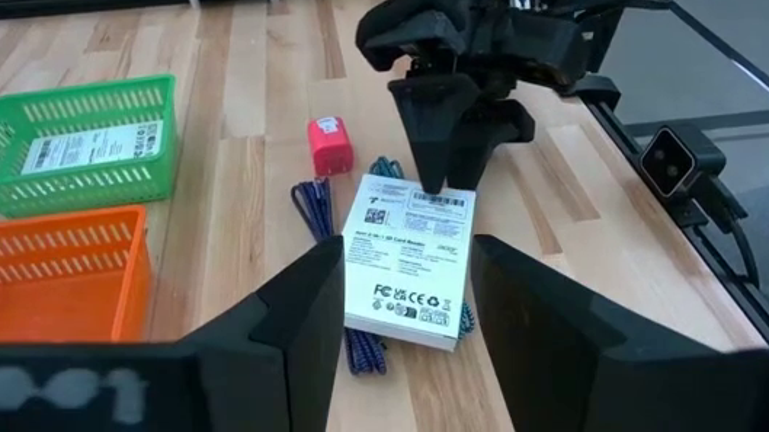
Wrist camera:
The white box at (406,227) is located 20.8 cm from the end effector's fingertips.
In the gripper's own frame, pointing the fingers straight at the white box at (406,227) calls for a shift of 1.4 cm right and 8.6 cm down.
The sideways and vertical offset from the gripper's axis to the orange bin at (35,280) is 25.0 cm left and 12.9 cm down.
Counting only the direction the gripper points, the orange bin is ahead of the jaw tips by 19.1 cm.
